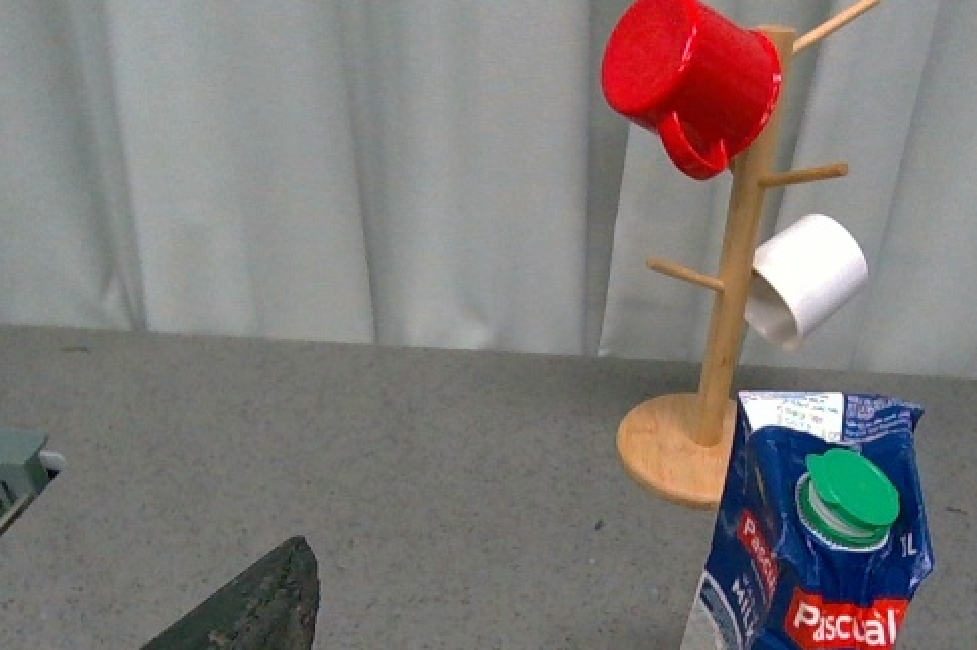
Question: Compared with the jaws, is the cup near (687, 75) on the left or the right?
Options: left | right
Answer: right

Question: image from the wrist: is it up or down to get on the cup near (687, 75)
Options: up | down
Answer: up

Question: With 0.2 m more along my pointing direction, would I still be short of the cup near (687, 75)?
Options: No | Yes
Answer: Yes

